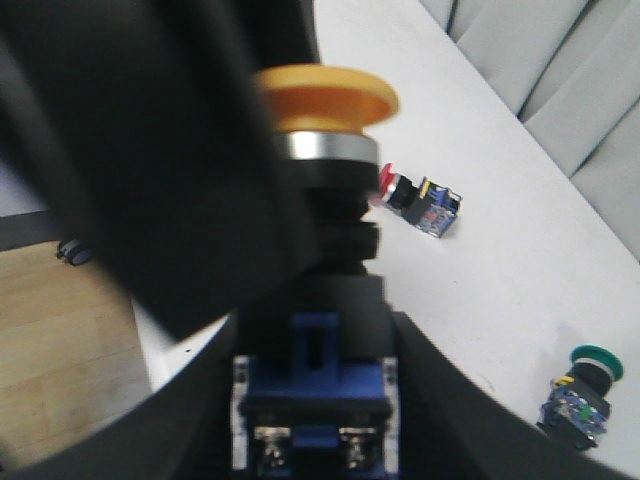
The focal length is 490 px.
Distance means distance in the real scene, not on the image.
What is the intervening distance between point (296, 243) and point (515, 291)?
1.390 feet

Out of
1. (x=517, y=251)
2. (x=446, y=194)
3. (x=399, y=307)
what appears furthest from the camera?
(x=517, y=251)

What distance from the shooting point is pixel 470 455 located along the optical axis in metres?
0.062

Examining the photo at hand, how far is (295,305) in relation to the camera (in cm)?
9.1

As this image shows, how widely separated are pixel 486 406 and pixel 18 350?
1.128 meters

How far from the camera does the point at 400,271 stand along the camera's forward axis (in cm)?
42.1

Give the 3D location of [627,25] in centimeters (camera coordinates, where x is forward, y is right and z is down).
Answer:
(45.0, 28.2, -18.4)

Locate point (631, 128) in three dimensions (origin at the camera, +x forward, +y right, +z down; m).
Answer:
(0.491, 0.311, -0.099)

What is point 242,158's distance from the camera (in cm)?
5.6

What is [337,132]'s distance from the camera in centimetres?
9.4

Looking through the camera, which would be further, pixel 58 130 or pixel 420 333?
pixel 420 333

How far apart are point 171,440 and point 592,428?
37.5 centimetres

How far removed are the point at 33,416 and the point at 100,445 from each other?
1062 mm

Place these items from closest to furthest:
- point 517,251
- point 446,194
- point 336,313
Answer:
point 336,313
point 446,194
point 517,251

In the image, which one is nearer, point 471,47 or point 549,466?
point 549,466

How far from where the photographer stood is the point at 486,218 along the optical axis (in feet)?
1.606

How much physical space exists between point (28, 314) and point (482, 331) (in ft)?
3.190

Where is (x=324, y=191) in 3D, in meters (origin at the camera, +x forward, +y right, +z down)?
(0.095, 0.002, -0.007)

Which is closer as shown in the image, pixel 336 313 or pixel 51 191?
pixel 51 191

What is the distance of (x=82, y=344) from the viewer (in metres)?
1.028

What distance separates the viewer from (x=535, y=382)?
394 millimetres

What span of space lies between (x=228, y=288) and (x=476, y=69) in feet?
2.178

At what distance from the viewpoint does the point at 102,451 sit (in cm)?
6.1
